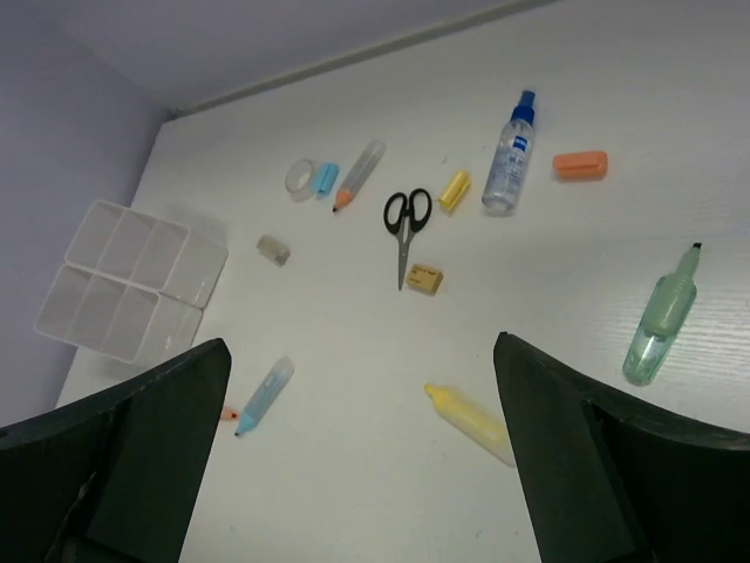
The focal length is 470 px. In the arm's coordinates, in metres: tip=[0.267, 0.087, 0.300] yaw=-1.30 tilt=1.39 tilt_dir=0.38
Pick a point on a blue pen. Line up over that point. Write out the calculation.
Blue pen: pixel (283, 370)
Going straight down, the gripper lands at: (553, 449)
Offset right in the picture ≈ -0.272 m
Offset up in the picture ≈ 0.106 m
Picture right, in the arm's axes = (cos(yaw), sin(yaw)) = (cos(-1.30), sin(-1.30)) = (0.267, -0.964)
Picture up, in the arm's axes = (-sin(yaw), cos(yaw)) = (0.964, 0.267)
Move = offset right × picture right + offset up × picture up = -0.272 × (0.267, -0.964) + 0.106 × (0.964, 0.267) = (0.030, 0.291) m
Target = tip + move = (0.267, 0.087) + (0.030, 0.291) = (0.297, 0.378) m
Length of the move = √(0.030² + 0.291²) = 0.293 m
Lined up already (within 0.02 m)? 0.293 ≥ 0.02, so no
